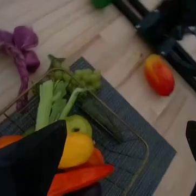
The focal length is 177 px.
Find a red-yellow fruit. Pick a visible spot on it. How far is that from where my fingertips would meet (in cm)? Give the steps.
Where the fingertips would meet: pixel (129, 130), depth ≈ 11.0 cm
Red-yellow fruit: pixel (159, 74), depth ≈ 46.5 cm
Forward = object depth - fingertip depth = 46.5 - 11.0 = 35.5 cm
Right of the fingertips ≈ 11.1 cm
Down from the fingertips ≈ -8.5 cm
Distance = √(forward² + right² + down²) = √(35.5² + 11.1² + (-8.5)²) = 38.2 cm
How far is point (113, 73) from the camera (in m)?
0.471
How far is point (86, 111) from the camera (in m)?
0.388
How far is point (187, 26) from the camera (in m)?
0.455
